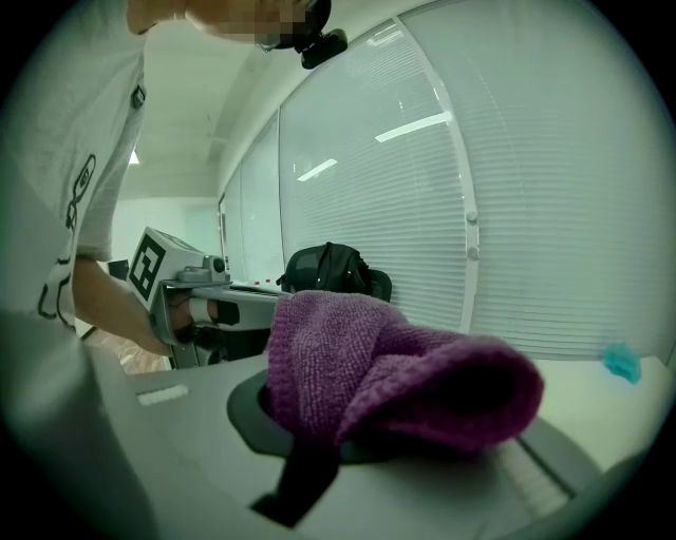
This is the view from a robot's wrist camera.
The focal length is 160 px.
pixel <437, 245> depth value	48.8 centimeters
range to pixel <320, 203>	83.8 centimeters
pixel <361, 270> distance from viewpoint	58.3 centimeters
depth to pixel <466, 309>	42.3 centimeters
pixel <461, 263> observed depth	44.1 centimeters
